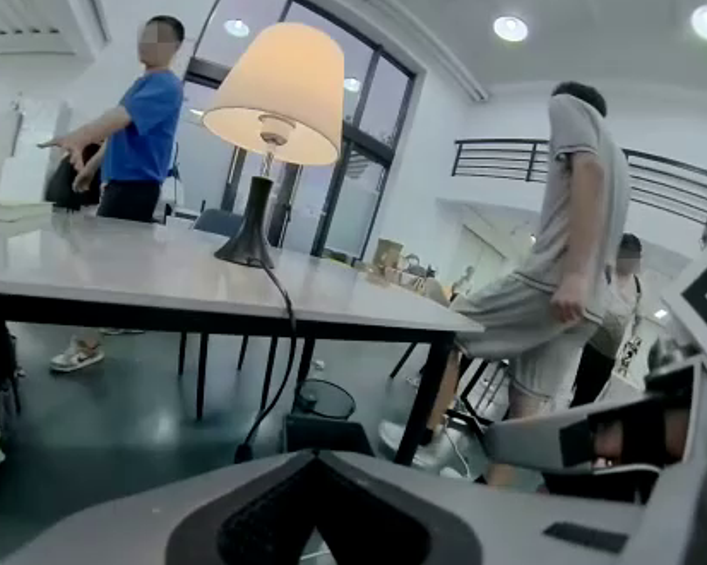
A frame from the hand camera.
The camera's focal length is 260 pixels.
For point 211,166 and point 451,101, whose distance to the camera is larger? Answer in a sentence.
Seen from the camera, of point 211,166 and point 451,101 the further one is point 451,101.
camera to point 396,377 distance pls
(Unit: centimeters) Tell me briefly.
The picture puts point 396,377 at a depth of 193 cm.
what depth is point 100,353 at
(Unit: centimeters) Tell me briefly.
Along the camera's viewing axis, point 100,353 is 91 cm out.
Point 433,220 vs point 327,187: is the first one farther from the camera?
yes
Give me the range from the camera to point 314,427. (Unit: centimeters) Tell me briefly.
Point 314,427 lies at roughly 71 cm from the camera.
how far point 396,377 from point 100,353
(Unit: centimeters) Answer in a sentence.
The segment joining point 396,377 and point 100,353 has a length of 196 cm.
